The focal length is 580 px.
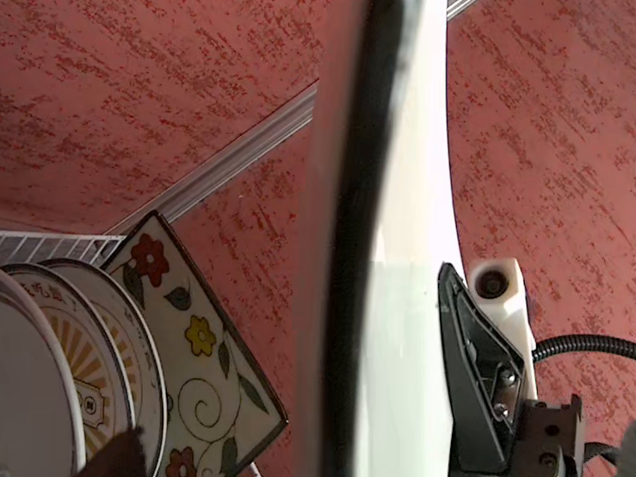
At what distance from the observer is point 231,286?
907 mm

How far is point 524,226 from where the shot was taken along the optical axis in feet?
2.618

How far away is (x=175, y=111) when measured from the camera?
74.7cm

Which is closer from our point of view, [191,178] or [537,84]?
[537,84]

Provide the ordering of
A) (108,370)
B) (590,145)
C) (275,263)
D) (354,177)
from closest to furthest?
(354,177)
(108,370)
(590,145)
(275,263)

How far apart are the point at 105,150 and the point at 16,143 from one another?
0.110 m

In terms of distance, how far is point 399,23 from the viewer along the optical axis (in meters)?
0.043

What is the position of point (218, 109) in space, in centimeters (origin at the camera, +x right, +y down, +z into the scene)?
(-13.3, -16.8, 79.4)

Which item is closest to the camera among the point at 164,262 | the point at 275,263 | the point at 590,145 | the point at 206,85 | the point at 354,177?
the point at 354,177

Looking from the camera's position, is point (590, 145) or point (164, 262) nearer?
point (164, 262)

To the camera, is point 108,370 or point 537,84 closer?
point 108,370

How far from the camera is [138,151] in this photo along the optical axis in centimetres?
78.4

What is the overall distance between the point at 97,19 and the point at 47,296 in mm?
255

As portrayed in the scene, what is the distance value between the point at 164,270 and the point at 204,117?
12.06 inches

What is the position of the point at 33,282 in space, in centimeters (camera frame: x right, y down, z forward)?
(-19.5, 2.4, 44.2)

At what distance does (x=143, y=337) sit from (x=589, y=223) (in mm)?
593

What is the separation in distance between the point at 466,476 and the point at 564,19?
0.751 m

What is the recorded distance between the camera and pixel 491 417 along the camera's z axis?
26.3 centimetres

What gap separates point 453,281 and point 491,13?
2.306 ft

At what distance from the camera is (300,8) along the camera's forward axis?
2.254ft

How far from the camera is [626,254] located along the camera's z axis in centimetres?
75.6

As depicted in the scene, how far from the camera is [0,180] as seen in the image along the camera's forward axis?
0.691 meters

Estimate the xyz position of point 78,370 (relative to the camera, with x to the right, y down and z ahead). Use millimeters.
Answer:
(-153, 75, 422)
